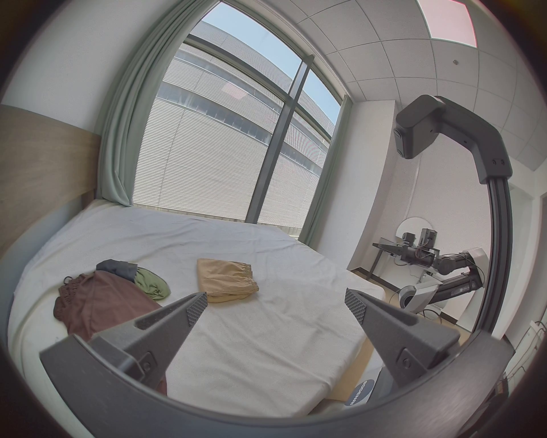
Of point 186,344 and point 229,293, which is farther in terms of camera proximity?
point 229,293

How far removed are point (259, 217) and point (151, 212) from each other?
1.210 metres

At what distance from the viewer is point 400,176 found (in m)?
2.041

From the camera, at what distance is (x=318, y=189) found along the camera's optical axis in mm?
2208

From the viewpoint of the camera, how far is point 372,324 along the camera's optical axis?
60 mm

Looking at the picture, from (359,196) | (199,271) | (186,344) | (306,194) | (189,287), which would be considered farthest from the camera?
(306,194)

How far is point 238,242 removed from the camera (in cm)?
107.1

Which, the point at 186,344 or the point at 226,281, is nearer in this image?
the point at 186,344

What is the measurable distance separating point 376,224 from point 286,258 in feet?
6.681

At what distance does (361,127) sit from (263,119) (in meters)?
1.644

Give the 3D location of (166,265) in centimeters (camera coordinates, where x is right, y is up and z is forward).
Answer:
(-45.1, -19.6, 52.3)

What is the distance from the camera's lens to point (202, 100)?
3.519ft

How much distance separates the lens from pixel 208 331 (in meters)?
0.341

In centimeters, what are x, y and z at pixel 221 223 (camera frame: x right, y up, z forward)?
(-49.3, -3.8, 135.5)

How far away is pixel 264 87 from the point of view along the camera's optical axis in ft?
4.506

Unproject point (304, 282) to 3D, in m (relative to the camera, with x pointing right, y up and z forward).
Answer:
(0.179, -0.357, 0.795)

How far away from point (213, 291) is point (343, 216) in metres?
2.092

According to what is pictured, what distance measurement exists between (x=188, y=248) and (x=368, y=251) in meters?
2.693

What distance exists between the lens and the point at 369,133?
1877 mm

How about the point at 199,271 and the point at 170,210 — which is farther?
the point at 170,210

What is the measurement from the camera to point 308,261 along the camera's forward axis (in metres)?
1.134

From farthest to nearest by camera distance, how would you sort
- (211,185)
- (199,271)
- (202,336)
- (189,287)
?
(211,185) → (199,271) → (189,287) → (202,336)

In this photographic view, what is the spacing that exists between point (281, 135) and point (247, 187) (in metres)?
0.736
